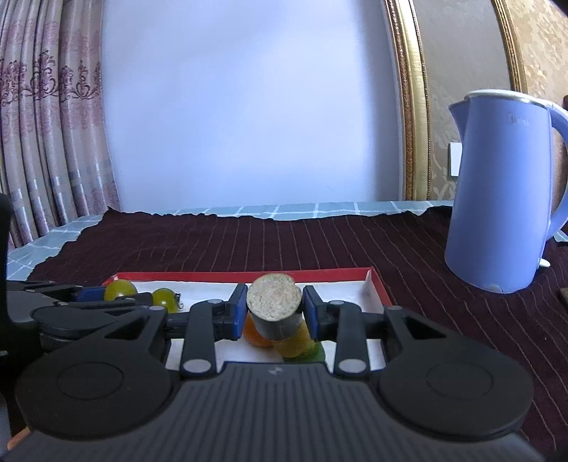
**Question:** Find the depth of point column 337, row 227.
**Answer:** about 460 mm

**Question:** Under 340 mm from the camera, point column 298, row 226? Return a boolean.
**Answer:** false

**Question:** Taking 40 mm as the threshold, is point column 434, row 336 beyond it from the camera? Return a boolean.
**Answer:** true

**Question:** Please tell me the depth of point column 97, row 129 as seen from the camera.
**Answer:** about 1005 mm

**Question:** Let me know the depth of point column 428, row 215.
**Answer:** about 448 mm

**Question:** Work out how far point column 454, row 157 is from the camera's viewpoint.
**Answer:** about 563 mm

